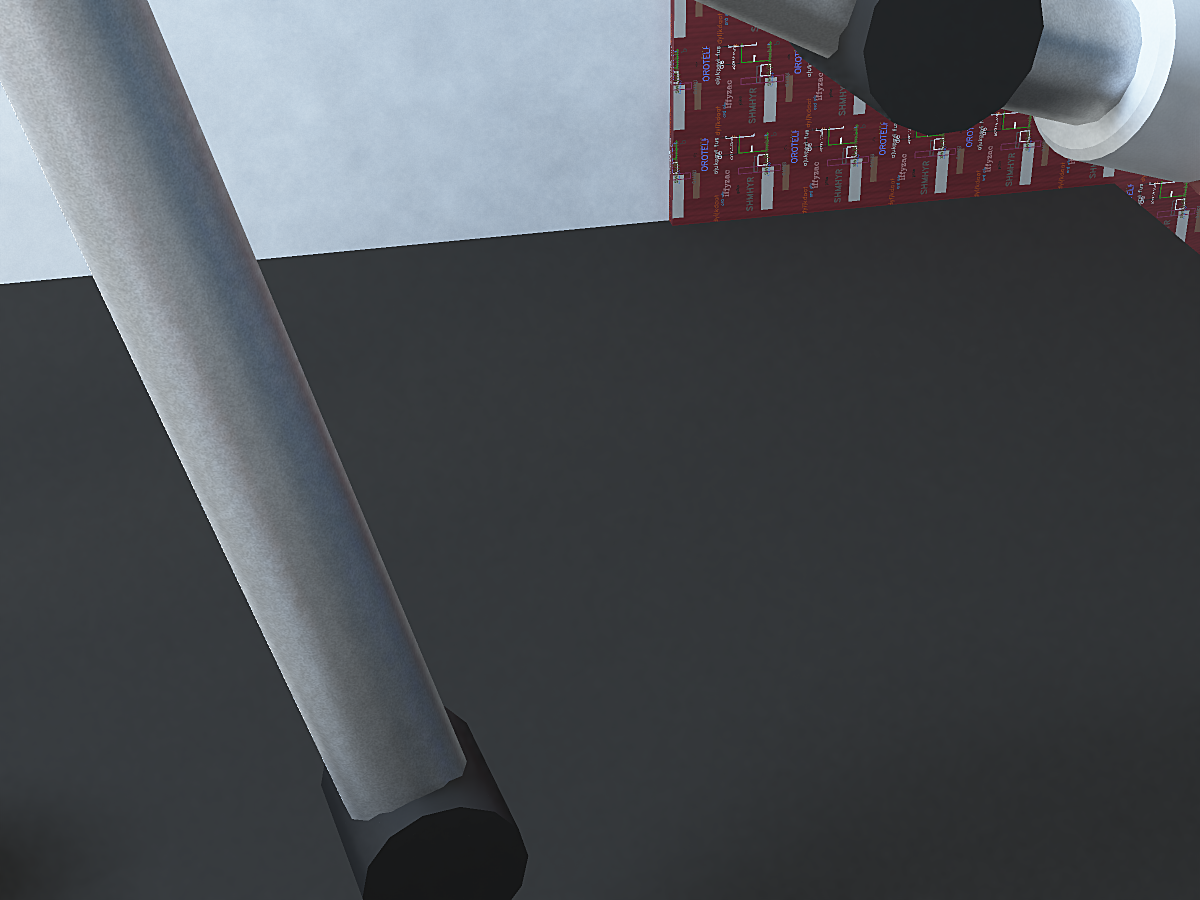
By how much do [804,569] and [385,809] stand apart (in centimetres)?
41.1

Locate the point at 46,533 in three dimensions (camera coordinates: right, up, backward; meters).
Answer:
(-0.289, -0.044, -1.027)

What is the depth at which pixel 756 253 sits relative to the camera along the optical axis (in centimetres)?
133.0

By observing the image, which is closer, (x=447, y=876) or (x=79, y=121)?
(x=79, y=121)

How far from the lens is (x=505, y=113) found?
4.323 ft

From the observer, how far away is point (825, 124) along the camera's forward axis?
1.361 m

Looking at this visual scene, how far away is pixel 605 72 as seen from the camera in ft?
4.327

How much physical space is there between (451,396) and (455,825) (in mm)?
560

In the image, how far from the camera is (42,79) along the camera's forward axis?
1.568ft

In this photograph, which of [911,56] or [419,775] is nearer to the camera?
[911,56]

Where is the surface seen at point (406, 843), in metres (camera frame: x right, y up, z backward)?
(-0.060, -0.123, -0.614)

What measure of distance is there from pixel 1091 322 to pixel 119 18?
0.865m

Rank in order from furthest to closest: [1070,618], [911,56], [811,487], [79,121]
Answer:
[811,487] > [1070,618] > [911,56] > [79,121]

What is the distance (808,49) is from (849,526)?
1.662ft

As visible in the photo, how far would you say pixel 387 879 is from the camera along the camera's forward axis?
2.028 ft

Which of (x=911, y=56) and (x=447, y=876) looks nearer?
(x=911, y=56)

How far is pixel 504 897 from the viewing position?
0.638 meters

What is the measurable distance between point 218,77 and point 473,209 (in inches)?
7.62

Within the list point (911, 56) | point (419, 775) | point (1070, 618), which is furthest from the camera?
point (1070, 618)

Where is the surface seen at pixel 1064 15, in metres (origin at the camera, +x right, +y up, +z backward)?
(0.131, 0.123, -0.557)

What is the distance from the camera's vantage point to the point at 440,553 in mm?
1006

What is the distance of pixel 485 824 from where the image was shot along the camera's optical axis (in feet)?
2.038

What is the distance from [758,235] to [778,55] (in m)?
0.122
